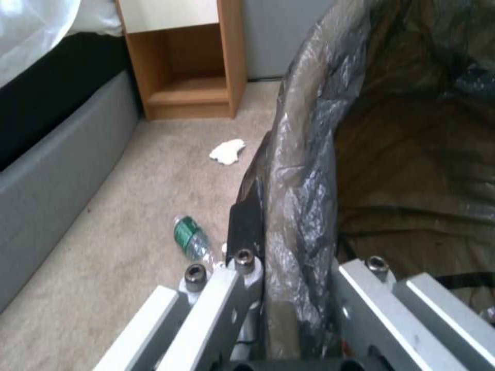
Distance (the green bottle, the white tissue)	35.3 cm
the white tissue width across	11.4 cm
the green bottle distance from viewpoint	57.0 cm
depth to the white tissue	86.7 cm
